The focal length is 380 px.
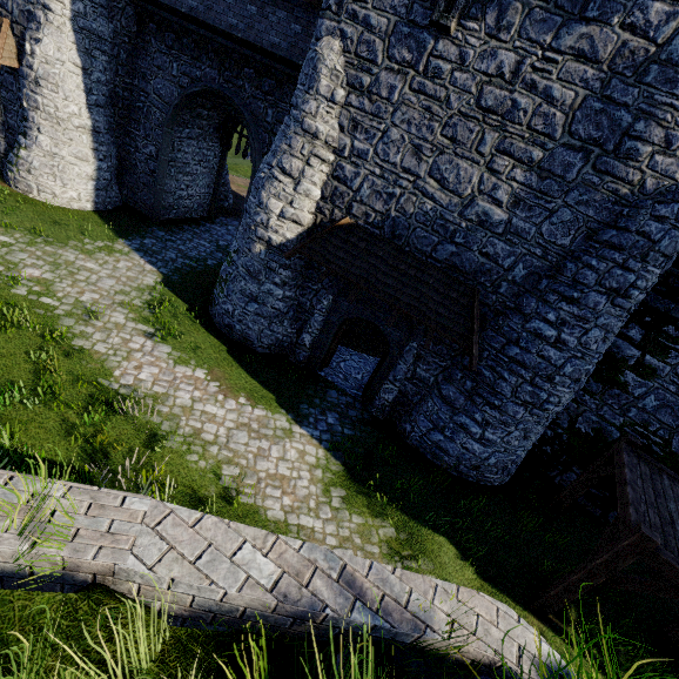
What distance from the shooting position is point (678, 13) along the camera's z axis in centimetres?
737

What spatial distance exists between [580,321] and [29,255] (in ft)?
55.2

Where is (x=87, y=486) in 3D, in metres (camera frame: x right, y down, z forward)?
(-1.86, 1.08, 2.69)

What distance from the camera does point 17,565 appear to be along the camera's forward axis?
7.66 feet

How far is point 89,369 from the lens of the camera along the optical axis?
9.65m

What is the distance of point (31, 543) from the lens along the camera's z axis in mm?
2293

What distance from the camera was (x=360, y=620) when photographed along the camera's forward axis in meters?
2.71

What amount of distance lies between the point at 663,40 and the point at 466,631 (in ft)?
35.0

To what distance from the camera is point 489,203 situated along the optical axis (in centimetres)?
963

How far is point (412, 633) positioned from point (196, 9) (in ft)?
62.1

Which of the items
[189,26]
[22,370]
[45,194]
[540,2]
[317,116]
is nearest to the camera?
[540,2]

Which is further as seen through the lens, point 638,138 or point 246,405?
point 246,405

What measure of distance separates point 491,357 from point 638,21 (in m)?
7.45

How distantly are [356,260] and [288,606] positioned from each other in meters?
9.26

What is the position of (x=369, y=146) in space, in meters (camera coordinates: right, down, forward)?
(0.80, -5.25, 10.31)

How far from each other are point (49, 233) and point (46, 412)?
927 centimetres

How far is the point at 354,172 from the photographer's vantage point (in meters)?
10.7

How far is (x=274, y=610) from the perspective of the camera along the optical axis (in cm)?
266

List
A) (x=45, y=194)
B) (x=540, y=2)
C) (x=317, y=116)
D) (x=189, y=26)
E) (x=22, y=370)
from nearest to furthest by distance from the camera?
(x=540, y=2), (x=22, y=370), (x=317, y=116), (x=189, y=26), (x=45, y=194)

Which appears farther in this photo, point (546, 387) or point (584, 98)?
point (546, 387)

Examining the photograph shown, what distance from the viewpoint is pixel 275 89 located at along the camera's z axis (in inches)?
549

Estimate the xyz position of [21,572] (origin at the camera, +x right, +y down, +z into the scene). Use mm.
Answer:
(-2086, 1530, 2381)
